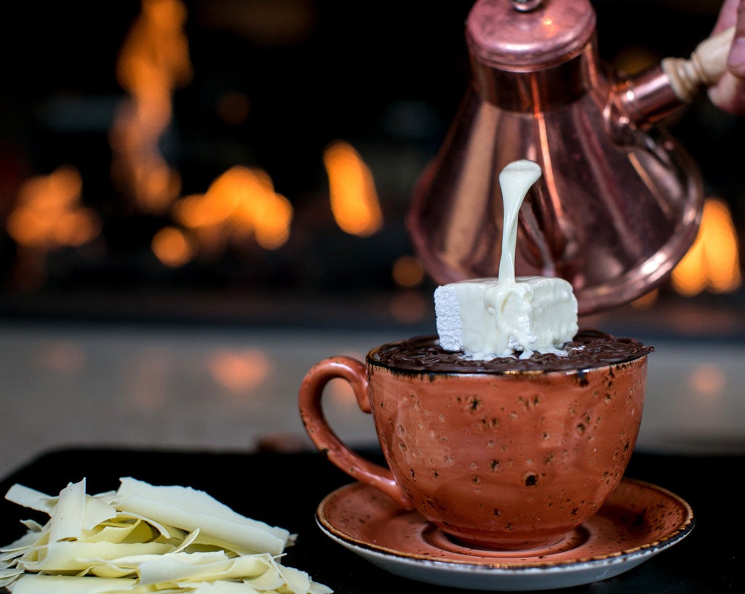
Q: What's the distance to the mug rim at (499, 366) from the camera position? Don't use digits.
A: Fifty-two centimetres.
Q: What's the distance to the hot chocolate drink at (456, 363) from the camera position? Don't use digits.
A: Fifty-two centimetres.
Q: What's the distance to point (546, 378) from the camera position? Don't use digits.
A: Fifty-one centimetres.
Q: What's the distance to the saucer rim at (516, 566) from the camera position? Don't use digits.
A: Forty-nine centimetres.
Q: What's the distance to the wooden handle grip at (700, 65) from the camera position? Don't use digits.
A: Sixty-three centimetres.
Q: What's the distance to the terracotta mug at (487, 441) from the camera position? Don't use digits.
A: Fifty-two centimetres.
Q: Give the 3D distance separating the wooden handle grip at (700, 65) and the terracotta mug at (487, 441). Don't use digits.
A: Twenty-two centimetres.
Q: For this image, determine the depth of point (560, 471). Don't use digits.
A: Fifty-two centimetres.
